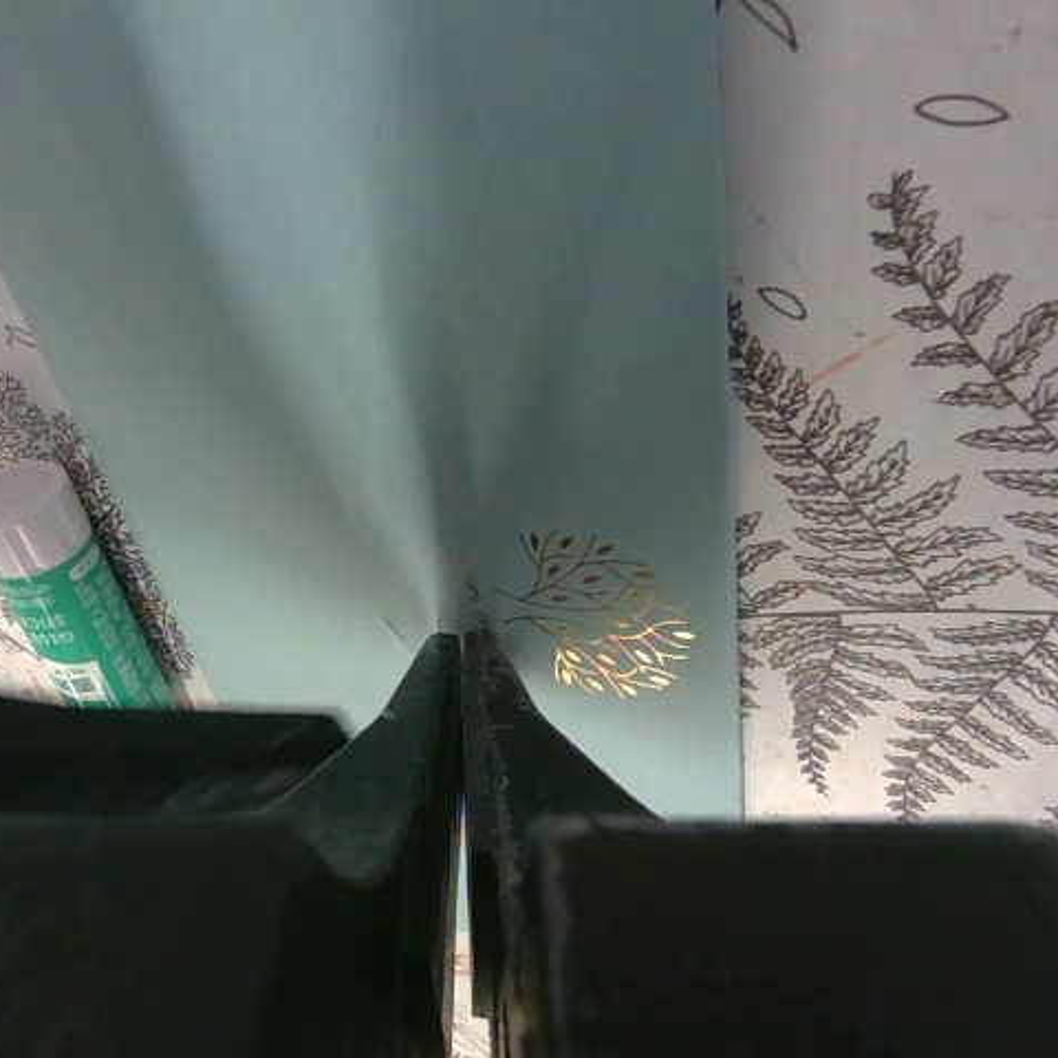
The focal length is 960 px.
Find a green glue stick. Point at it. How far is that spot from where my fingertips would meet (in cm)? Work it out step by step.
Where the fingertips would meet: at (464, 657), depth ~ 14.9 cm
Green glue stick: at (23, 519), depth ~ 16.4 cm
Forward = object depth - fingertip depth = 16.4 - 14.9 = 1.5 cm
Right of the fingertips ~ -7.6 cm
Down from the fingertips ~ -2.2 cm
Straight-line distance = sqrt(forward**2 + right**2 + down**2) = sqrt(1.5**2 + (-7.6)**2 + (-2.2)**2) = 8.1 cm
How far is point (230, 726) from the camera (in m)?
0.125
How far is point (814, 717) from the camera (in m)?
0.131
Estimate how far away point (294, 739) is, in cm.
13.0
